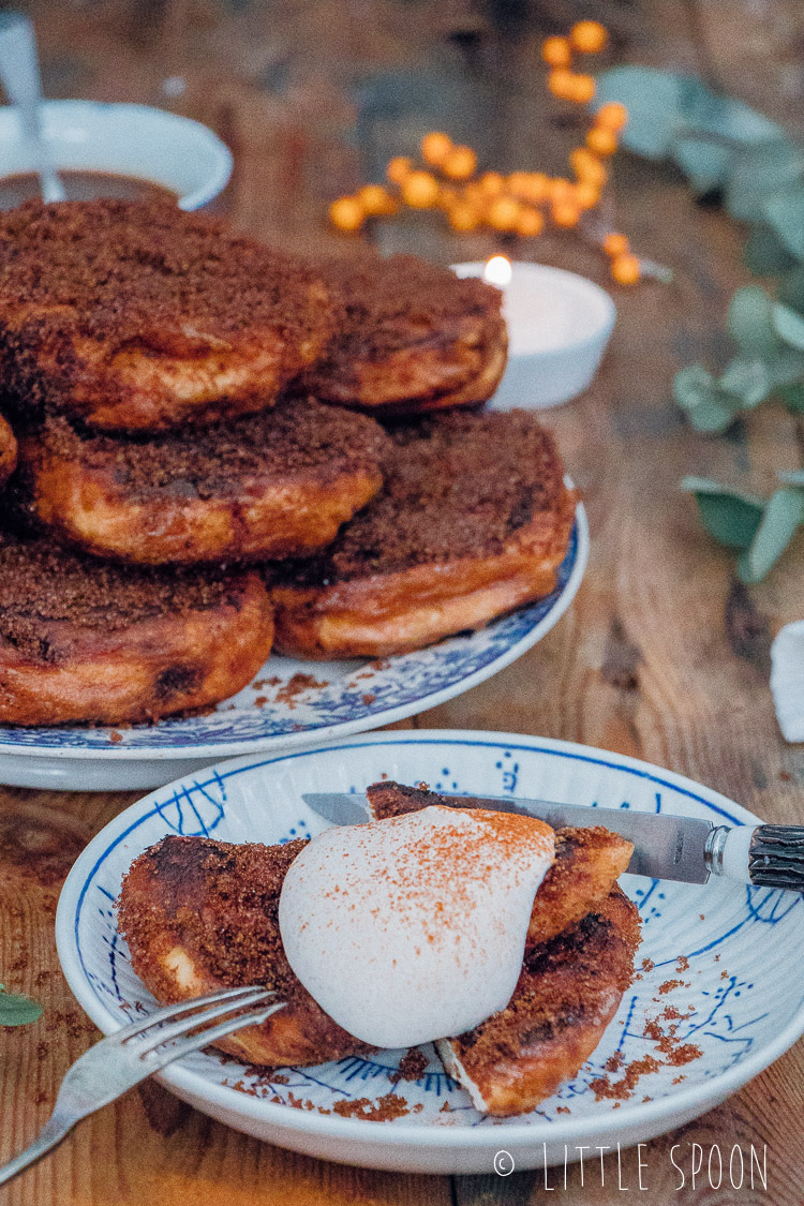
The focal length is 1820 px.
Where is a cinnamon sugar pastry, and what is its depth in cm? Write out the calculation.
Position in the image: (241, 946)
Edges: (118, 917), (607, 1022)
Span in the image = √((607 - 118)² + (1022 - 917)²) = 500 px
Actual span ≈ 11.7 cm
Depth = focal length · actual span / span in the image = 1820 · 11.7 / 500 = 42.6 cm
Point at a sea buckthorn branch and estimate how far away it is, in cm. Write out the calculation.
Position in the image: (515, 190)
Edges: (331, 221), (616, 148)
Span in the image = √((616 - 331)² + (221 - 148)²) = 294 px
Actual span ≈ 14.2 cm
Depth = focal length · actual span / span in the image = 1820 · 14.2 / 294 = 87.9 cm
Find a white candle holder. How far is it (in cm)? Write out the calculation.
Position in the image: (549, 335)
Edges: (549, 268), (550, 405)
Span in the image = √((550 - 549)² + (405 - 268)²) = 137 px
Actual span ≈ 5.6 cm
Depth = focal length · actual span / span in the image = 1820 · 5.6 / 137 = 74.4 cm
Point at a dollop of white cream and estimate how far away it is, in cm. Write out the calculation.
Position in the image: (414, 919)
Edges: (300, 980), (553, 847)
Span in the image = √((553 - 300)² + (980 - 847)²) = 286 px
Actual span ≈ 6.6 cm
Depth = focal length · actual span / span in the image = 1820 · 6.6 / 286 = 42.0 cm
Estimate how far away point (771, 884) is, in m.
0.453
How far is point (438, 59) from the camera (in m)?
1.070
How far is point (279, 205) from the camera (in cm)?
88.7
